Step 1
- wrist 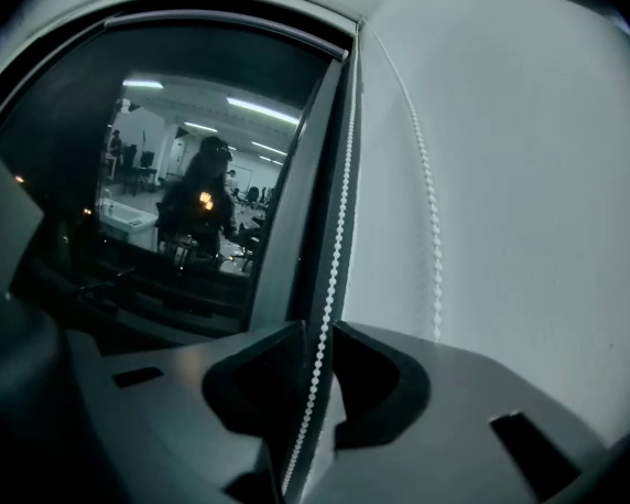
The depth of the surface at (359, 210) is 16 centimeters.
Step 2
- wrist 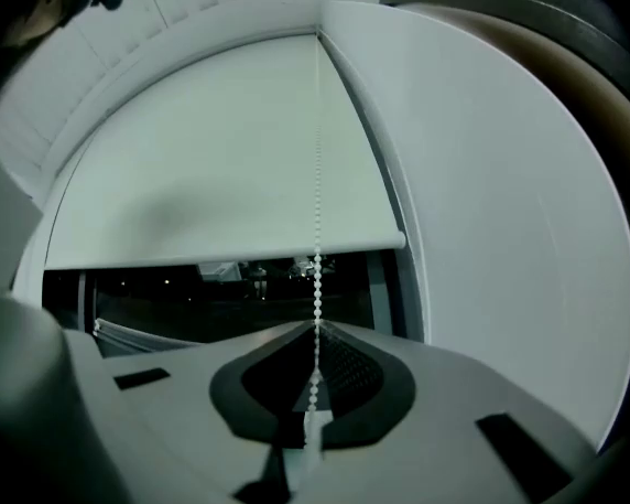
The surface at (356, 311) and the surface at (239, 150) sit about 35 centimeters from each other.
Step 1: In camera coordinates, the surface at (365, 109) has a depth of 20 centimeters.
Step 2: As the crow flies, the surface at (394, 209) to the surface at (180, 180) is 40 centimeters.
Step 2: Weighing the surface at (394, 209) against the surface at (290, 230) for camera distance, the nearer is the surface at (290, 230).
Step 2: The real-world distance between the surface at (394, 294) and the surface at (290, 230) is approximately 19 centimeters.
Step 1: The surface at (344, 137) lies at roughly 18 centimeters from the camera.
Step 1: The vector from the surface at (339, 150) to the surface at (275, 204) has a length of 9 centimeters.
